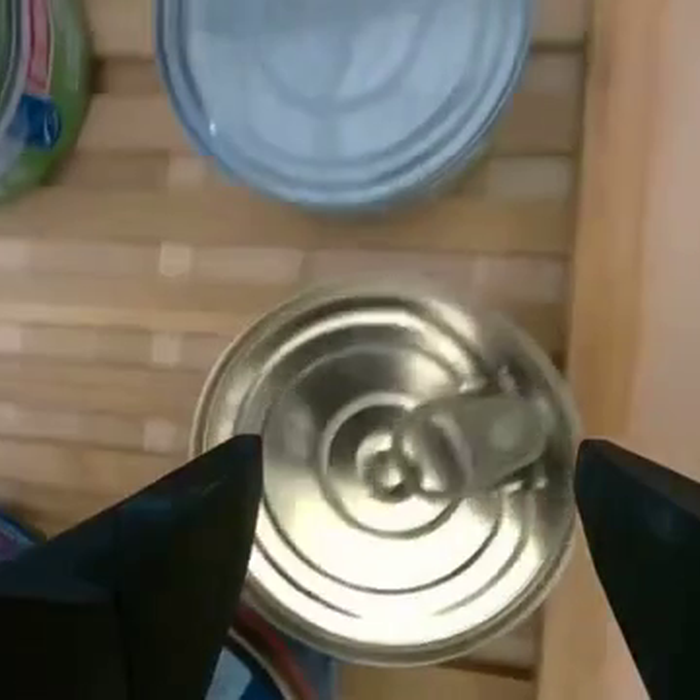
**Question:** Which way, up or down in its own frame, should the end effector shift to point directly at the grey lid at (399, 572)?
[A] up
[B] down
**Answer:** B

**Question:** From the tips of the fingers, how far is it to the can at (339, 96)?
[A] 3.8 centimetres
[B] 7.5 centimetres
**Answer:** B

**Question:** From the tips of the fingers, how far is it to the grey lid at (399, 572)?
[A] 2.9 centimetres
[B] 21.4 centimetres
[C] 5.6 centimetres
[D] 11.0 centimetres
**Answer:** A

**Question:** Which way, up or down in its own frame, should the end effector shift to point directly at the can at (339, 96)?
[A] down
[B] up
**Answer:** B

